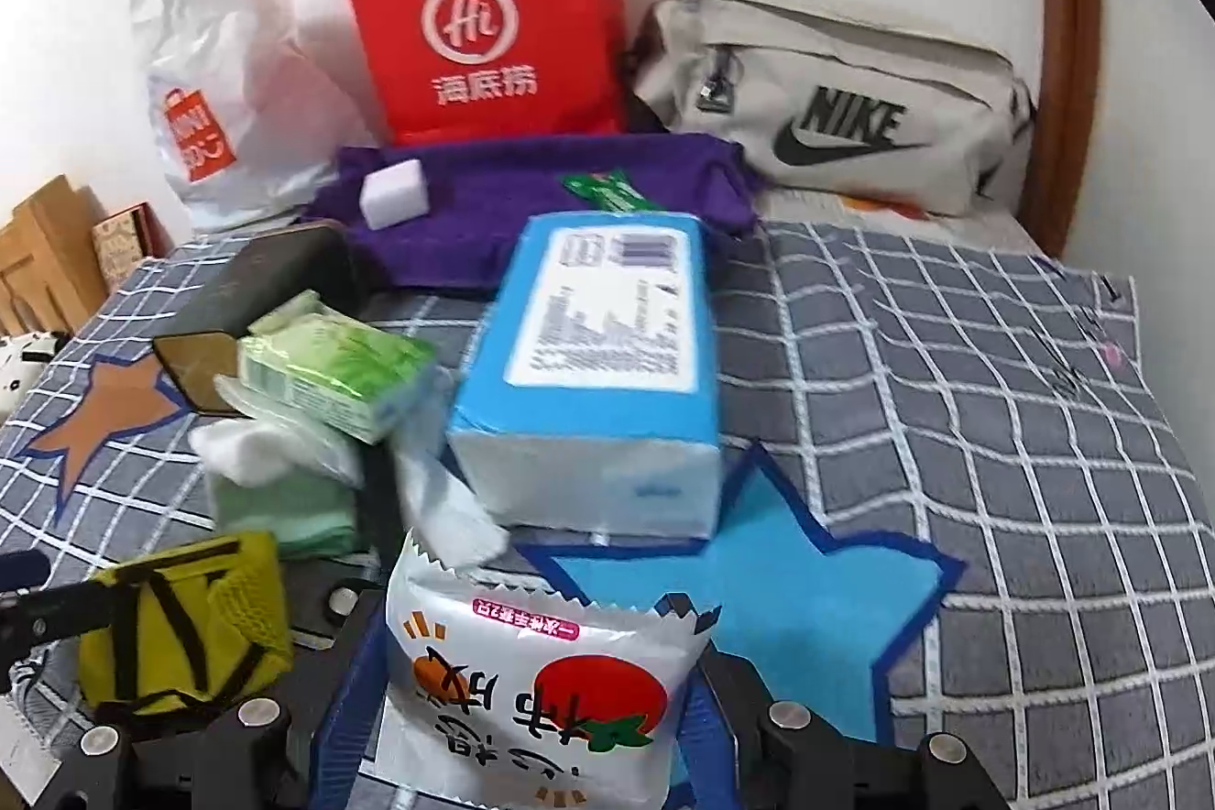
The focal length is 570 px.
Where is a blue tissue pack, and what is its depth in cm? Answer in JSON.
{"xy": [582, 421], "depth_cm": 17.5}
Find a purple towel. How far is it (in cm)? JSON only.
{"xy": [485, 189], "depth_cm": 44.9}
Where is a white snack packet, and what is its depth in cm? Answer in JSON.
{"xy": [525, 702], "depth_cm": 9.2}
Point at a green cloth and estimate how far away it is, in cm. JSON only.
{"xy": [307, 512], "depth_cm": 21.8}
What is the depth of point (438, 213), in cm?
42.5
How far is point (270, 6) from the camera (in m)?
0.351
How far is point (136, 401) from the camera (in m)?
0.334
